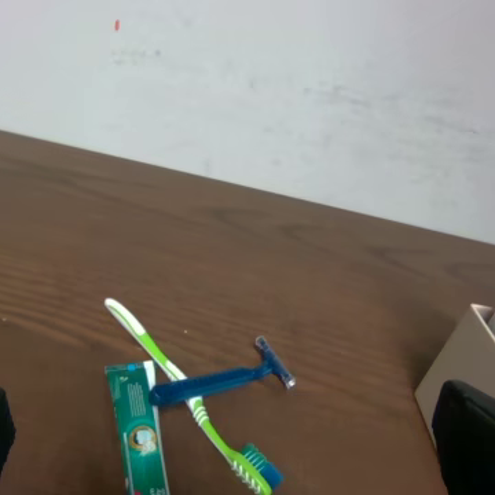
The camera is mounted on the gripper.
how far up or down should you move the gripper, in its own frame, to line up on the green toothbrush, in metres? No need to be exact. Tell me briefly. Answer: Just 0.15 m down.
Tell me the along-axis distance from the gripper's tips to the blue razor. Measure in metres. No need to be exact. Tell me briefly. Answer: 0.14 m or so.
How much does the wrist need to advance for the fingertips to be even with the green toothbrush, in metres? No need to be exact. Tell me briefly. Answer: Close to 0.11 m.
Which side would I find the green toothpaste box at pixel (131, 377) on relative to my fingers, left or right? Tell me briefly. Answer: My answer: left.
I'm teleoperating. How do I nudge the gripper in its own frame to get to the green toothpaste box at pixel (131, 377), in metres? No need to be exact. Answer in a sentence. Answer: Move the gripper 0.05 m left, 0.13 m down and 0.15 m forward.
